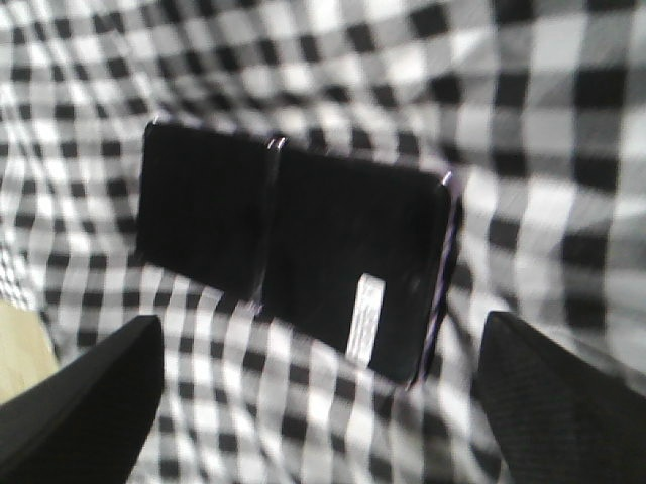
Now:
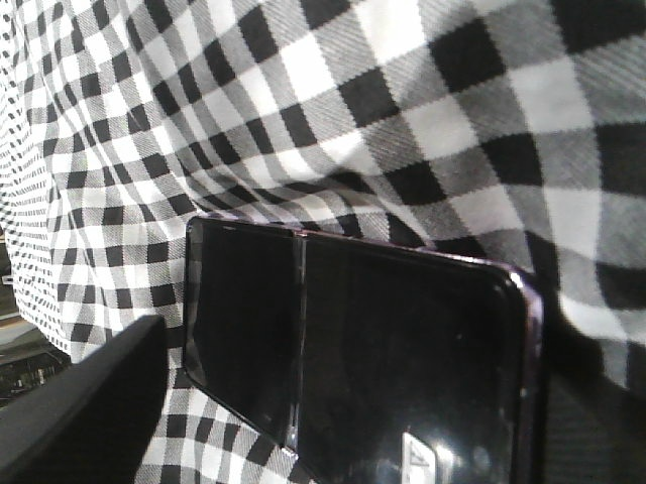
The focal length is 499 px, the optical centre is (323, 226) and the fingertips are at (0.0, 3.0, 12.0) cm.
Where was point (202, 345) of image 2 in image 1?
[160, 229]
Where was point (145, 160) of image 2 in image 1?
[107, 62]
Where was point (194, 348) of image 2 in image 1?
[148, 233]
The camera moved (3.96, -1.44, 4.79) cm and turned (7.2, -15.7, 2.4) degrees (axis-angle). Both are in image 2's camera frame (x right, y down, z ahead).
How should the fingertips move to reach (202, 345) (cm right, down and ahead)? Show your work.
In image 1: (160, 229)
Lens distortion: small
With the camera's turn undone = (160, 229) rotated by (-7.2, 15.7, -2.4) degrees = (303, 295)
Shift in x = 303 - 202 = 101 px
Pixels from centre = 303 - 323 = -20 px
Depth = (focal length * move right - pixels from centre * move ahead) / shift = (499 * 3.96 - (-20) * 4.79) / 101 = (1976.04 - (-95.8)) / 101 = 2071.84 / 101 = 20.5 cm
Right of the camera = (x - centre x) * depth / focal length = (202 - 323) * 20.5 / 499 = -5.0 cm
Down from the camera = (y - centre y) * depth / focal length = (345 - 226) * 20.5 / 499 = 4.9 cm
From the fingertips = (right, down, depth) - fingertips = (-5.0, 4.9, 20.5) - (0.0, 3.0, 12.0) = (-5.0, 1.9, 8.5) cm
Would closing now pinch that exact spot? no
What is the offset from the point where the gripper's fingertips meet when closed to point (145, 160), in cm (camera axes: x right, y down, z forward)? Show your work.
In image 1: (107, 62)
Lens distortion: small
With the camera's turn undone = (107, 62) rotated by (-7.2, 15.7, -2.4) degrees = (255, 144)
Shift in x = 255 - 145 = 110 px
Pixels from centre = 255 - 323 = -68 px
Depth = (focal length * move right - pixels from centre * move ahead) / shift = (499 * 3.96 - (-68) * 4.79) / 110 = (1976.04 - (-325.72)) / 110 = 2301.76 / 110 = 20.9 cm
Right of the camera = (x - centre x) * depth / focal length = (145 - 323) * 20.9 / 499 = -7.5 cm
Down from the camera = (y - centre y) * depth / focal length = (160 - 226) * 20.9 / 499 = -2.8 cm
From the fingertips = (right, down, depth) - fingertips = (-7.5, -2.8, 20.9) - (0.0, 3.0, 12.0) = (-7.5, -5.8, 8.9) cm
Would closing now pinch that exact spot? no
